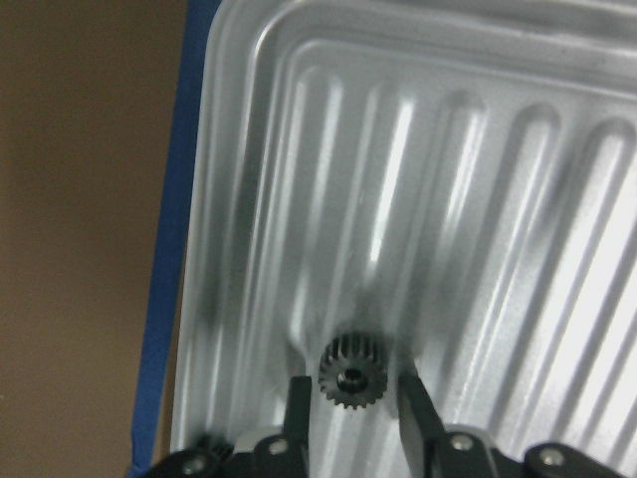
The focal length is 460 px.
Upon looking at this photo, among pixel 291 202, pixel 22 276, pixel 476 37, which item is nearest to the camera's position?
pixel 476 37

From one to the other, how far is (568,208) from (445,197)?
3.5 cm

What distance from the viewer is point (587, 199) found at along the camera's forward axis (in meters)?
0.13

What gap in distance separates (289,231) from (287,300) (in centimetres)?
2.4

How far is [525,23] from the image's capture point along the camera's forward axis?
4.75 inches

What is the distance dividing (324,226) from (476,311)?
0.05m

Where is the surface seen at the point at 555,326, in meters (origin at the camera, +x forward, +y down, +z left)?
(0.143, 0.027, -0.073)

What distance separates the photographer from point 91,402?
182 mm

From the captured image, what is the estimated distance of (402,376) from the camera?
15.4 cm

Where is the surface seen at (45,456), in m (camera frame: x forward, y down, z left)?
(0.193, 0.092, 0.116)

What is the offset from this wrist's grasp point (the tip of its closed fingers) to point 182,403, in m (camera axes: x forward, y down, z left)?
(0.008, 0.002, 0.062)

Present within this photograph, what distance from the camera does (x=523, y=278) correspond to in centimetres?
14.0

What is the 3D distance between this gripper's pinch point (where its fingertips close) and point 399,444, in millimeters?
23

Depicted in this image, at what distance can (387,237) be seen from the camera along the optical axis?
142 millimetres

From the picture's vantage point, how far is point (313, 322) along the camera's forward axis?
154 millimetres

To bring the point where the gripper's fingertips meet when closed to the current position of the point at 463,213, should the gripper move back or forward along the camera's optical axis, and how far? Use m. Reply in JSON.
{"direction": "back", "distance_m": 0.023}

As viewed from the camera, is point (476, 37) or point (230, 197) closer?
point (476, 37)

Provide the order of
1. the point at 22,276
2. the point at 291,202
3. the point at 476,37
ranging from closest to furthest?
the point at 476,37, the point at 291,202, the point at 22,276

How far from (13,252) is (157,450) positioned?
0.09 meters

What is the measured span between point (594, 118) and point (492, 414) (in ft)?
0.32

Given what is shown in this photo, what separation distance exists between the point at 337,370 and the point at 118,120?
10.5 centimetres

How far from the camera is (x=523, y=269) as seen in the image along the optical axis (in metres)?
0.14

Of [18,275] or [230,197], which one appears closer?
[230,197]

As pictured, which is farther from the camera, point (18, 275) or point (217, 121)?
point (18, 275)

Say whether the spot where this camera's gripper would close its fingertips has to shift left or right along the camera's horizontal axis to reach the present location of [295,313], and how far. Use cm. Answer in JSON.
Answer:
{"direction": "left", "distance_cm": 2.0}

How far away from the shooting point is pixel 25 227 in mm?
162

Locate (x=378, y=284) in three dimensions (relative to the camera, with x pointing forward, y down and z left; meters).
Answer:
(0.147, 0.014, -0.019)
